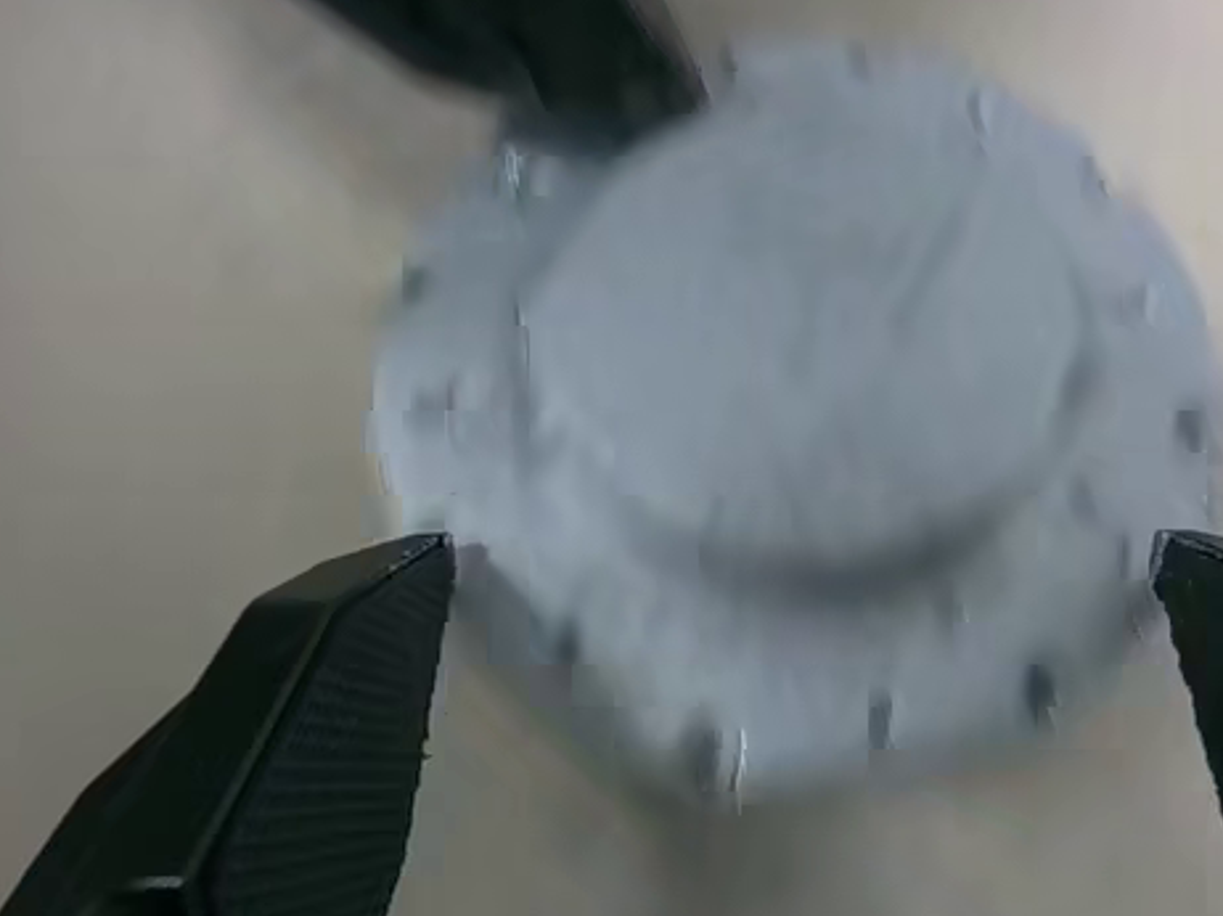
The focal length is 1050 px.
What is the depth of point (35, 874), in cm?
5.7
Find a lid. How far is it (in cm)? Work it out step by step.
Location: (816, 348)
Opposite edges: (463, 570), (1181, 263)
Apparent size = √((1181 - 463)² + (570 - 263)²) = 781 px
Actual size ≈ 8.2 cm
Depth = focal length × actual size / apparent size = 1050 × 8.2 / 781 = 11.0 cm
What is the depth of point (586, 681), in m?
0.097
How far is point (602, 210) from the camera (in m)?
0.122
